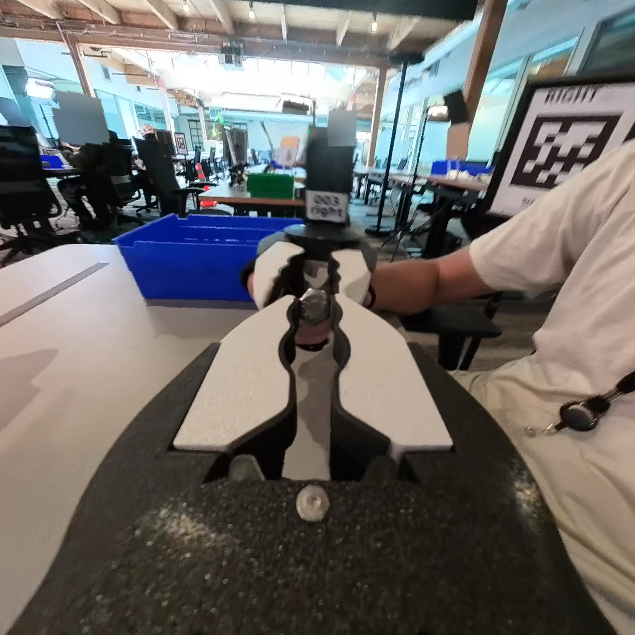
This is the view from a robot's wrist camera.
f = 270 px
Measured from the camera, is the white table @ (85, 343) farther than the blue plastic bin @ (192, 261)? no
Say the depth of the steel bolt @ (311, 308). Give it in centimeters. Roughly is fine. 13 cm
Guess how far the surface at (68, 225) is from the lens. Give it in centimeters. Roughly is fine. 335 cm
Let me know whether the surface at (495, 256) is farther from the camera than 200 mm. yes
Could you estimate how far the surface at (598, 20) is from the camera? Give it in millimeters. 2900 mm
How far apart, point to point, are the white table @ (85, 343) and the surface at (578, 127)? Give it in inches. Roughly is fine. 40 in
